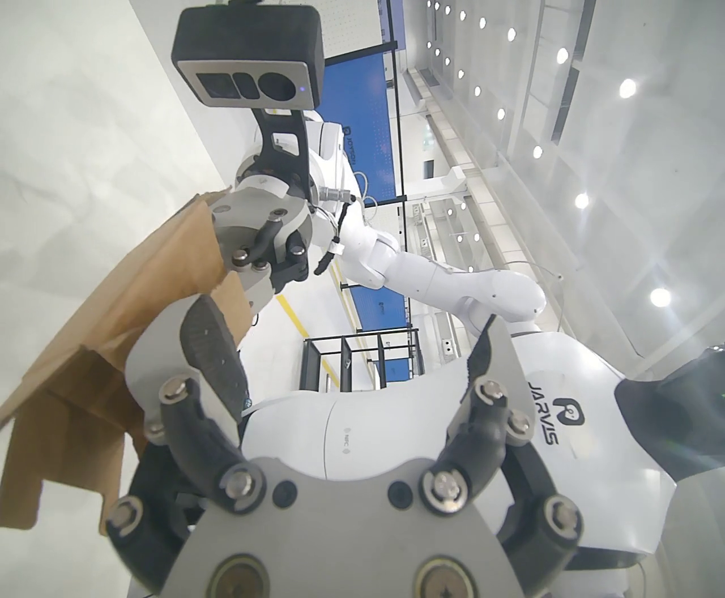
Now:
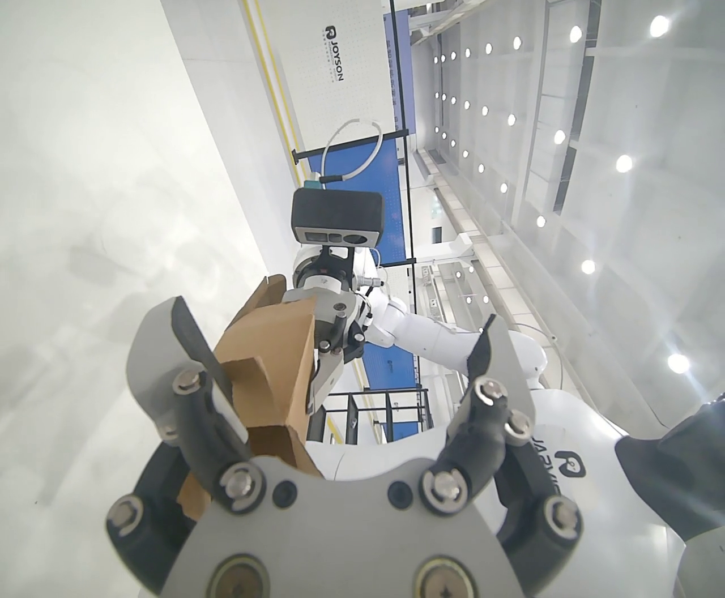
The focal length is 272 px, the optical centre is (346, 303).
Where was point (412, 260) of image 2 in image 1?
[403, 198]
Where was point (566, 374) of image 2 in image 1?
[549, 308]
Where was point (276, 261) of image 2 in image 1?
hidden
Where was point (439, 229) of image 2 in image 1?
[431, 162]
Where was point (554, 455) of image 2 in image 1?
[552, 403]
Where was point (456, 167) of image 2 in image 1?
[450, 90]
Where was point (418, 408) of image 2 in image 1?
[408, 346]
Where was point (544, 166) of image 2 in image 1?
[544, 89]
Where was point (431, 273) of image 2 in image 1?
[422, 212]
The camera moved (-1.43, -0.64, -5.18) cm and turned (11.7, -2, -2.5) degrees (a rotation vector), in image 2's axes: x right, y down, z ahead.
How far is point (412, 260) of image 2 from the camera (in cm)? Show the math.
Same point in image 1: (403, 198)
Lens distortion: small
With the camera's turn undone = (403, 198) rotated by (-11.7, 2, 2.5) degrees = (413, 260)
Parallax in x = 413 - 412 = 1 px, too small to triangulate
Depth ~ 335.4 cm
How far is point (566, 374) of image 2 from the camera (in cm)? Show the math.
Same point in image 1: (549, 308)
Lens distortion: too large to triangulate
Depth ~ 436.6 cm
